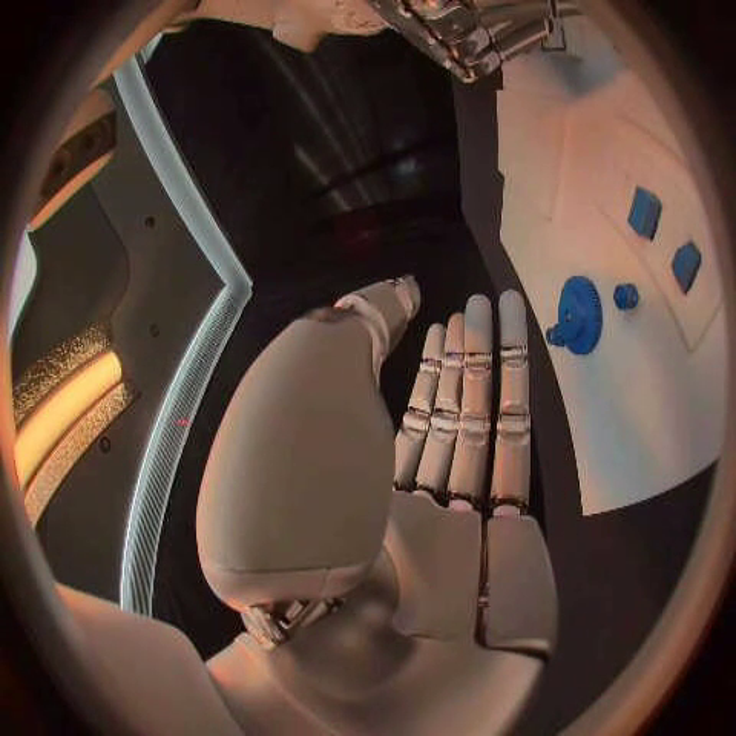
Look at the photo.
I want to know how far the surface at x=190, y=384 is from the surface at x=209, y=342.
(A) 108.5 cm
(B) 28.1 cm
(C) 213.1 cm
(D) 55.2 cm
B
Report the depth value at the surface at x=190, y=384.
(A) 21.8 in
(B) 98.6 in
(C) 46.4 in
C
